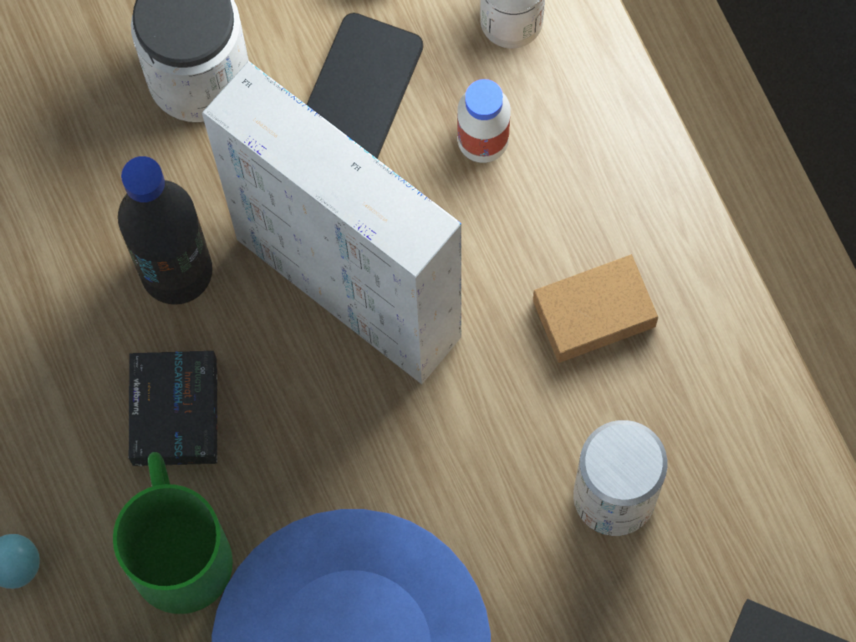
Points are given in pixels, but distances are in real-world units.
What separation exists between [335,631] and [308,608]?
0.094 ft

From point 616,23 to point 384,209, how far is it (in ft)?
1.43

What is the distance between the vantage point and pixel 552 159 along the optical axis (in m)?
2.09

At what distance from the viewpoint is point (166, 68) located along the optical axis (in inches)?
78.48

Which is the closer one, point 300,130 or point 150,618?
point 300,130

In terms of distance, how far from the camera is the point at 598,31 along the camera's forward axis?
6.953ft

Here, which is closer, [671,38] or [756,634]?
[756,634]

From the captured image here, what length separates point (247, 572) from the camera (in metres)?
1.98

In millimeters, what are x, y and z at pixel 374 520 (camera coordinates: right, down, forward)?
(-43, 157, 1988)

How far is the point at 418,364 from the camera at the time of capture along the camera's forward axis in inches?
77.97

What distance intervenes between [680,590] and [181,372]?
432mm

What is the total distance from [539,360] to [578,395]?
4.2cm

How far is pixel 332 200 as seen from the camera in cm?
177.2

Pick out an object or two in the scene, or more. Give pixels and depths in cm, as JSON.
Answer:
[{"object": "phone", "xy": [365, 78], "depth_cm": 210.1}]

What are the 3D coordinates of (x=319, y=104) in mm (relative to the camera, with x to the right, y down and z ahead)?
(-90, -180, 2096)

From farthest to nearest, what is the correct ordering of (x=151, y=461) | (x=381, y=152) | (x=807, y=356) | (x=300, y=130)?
(x=807, y=356) > (x=381, y=152) > (x=151, y=461) > (x=300, y=130)

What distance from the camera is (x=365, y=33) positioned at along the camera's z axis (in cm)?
211.3

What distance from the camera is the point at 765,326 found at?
204.5cm
